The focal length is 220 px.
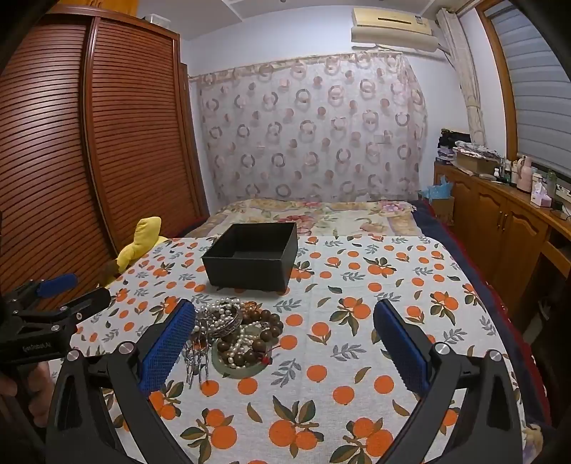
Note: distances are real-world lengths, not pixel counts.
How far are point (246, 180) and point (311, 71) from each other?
1331 mm

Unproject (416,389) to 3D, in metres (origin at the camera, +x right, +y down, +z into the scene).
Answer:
(0.047, 0.053, 0.055)

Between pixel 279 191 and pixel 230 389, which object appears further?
pixel 279 191

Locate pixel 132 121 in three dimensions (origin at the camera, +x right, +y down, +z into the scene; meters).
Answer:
(-0.753, -0.593, 0.774)

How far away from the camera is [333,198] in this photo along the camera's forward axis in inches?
85.80

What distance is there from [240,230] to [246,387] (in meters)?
0.297

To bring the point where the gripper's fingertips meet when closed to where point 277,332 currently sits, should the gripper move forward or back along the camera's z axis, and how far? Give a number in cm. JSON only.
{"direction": "forward", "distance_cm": 10.8}

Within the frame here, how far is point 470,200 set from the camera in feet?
3.938

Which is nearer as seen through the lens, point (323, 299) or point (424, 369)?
point (424, 369)

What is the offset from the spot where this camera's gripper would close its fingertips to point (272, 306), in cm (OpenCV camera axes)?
(-1.7, 5.4, 16.5)

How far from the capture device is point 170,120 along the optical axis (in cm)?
105.9

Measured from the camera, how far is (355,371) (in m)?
0.190

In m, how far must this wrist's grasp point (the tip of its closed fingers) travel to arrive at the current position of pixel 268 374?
0.126

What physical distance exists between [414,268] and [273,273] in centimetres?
23.6

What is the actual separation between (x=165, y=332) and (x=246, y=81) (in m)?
2.384

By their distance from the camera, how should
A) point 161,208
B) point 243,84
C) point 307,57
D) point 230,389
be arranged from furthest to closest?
point 243,84 → point 307,57 → point 161,208 → point 230,389

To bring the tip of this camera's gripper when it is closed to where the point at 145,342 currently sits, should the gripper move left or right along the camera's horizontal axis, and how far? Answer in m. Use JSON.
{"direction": "left", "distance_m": 0.056}

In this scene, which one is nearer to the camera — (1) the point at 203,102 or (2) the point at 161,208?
(2) the point at 161,208

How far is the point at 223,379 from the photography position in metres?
0.196

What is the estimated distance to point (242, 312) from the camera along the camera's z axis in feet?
0.873

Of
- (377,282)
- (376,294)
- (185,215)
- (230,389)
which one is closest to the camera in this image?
(230,389)

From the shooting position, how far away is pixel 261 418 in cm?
15.4

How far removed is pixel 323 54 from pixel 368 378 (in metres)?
2.372

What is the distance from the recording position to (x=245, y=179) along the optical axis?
2.260 metres

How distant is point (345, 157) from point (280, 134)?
0.676 m

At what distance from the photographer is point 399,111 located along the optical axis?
161.1 cm

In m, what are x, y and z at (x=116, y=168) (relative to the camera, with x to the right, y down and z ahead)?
(-0.755, -0.327, 0.737)
